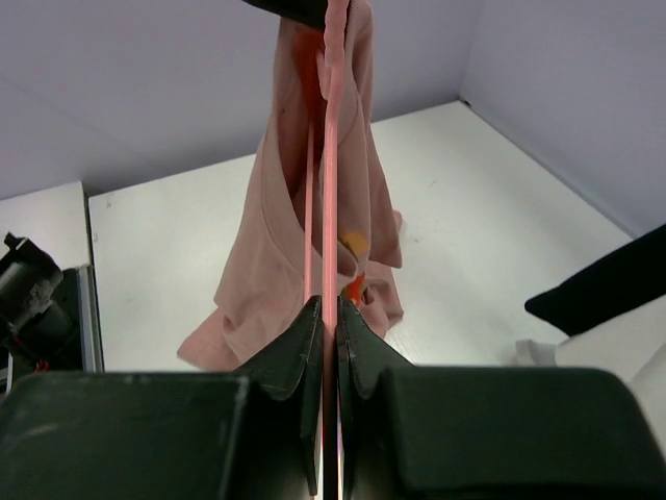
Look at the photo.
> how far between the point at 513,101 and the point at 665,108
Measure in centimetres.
The distance separating the point at 513,101 and the point at 665,108 is roughly 25.3 centimetres.
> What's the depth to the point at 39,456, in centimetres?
The camera sees the point at 39,456 at a depth of 3.0 centimetres.
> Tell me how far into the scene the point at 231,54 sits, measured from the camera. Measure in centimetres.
From the lens, the point at 231,54 is about 61.3 centimetres away.
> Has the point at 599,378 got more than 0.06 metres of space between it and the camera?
no
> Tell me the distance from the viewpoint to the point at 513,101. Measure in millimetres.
Relative to the camera, the point at 513,101 sits at a depth of 741 millimetres.
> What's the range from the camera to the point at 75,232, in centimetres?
The distance between the lens and the point at 75,232 is 57.8 centimetres.
